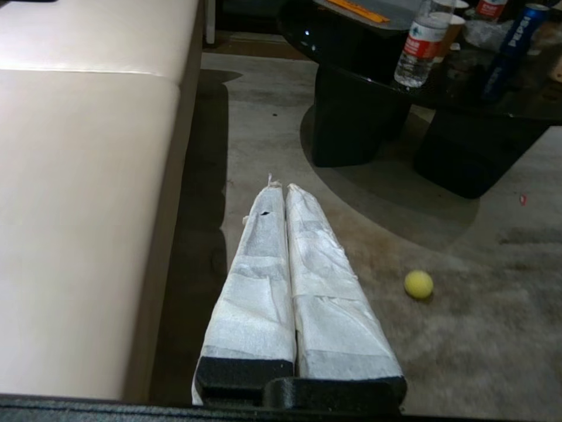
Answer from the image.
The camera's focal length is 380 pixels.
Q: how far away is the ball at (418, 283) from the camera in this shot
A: Maybe 94.0 cm.
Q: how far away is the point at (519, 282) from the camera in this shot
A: Maybe 106.5 cm.
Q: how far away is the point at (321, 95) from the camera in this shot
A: Maybe 112.8 cm.
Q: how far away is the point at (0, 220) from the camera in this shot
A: Maybe 40.1 cm.
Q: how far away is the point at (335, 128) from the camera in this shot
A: Maybe 119.9 cm.
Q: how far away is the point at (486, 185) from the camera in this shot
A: Maybe 124.5 cm.
